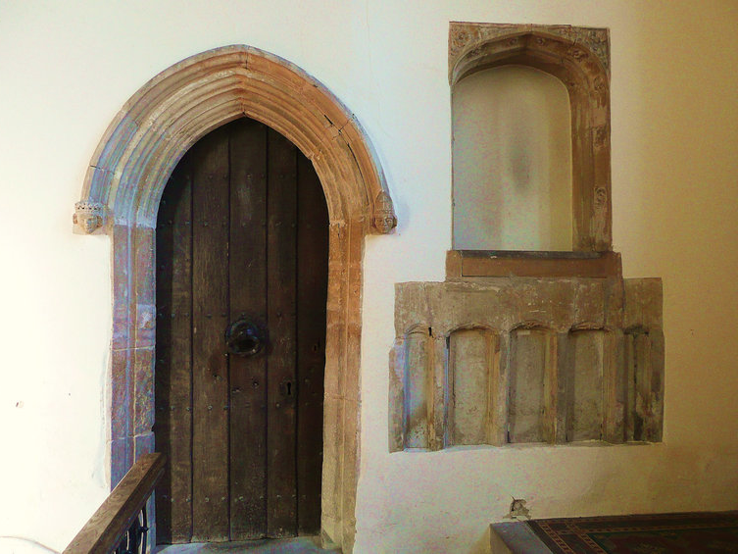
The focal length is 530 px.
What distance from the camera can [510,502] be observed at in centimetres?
252

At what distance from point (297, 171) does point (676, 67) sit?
77.6 inches

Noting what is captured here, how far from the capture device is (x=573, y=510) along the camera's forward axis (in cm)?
254

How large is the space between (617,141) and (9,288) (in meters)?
2.92

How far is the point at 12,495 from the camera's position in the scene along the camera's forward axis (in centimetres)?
237

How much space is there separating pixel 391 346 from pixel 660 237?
144 centimetres

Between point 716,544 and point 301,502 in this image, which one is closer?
point 716,544

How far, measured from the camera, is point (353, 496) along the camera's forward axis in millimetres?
2453

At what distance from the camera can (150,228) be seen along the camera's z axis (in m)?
2.53

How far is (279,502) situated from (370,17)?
245 centimetres

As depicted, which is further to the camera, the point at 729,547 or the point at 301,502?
the point at 301,502

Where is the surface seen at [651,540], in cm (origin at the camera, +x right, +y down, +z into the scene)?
(124, 116, 231)

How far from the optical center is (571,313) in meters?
2.56

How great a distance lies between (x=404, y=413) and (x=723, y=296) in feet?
5.54

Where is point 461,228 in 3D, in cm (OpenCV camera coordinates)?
(48, -25, 278)

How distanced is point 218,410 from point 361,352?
83cm

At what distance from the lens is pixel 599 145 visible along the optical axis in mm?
2648

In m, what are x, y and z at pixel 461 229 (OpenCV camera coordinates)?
(0.48, -0.25, 2.78)

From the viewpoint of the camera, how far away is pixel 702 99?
8.57ft

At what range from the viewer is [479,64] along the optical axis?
2745 millimetres
